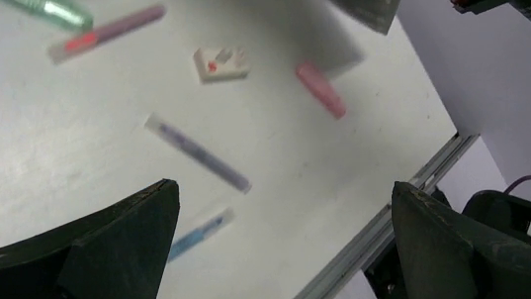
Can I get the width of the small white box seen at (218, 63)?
32 millimetres
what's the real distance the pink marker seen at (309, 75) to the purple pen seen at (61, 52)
267 millimetres
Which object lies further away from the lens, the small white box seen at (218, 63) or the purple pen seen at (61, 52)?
the small white box
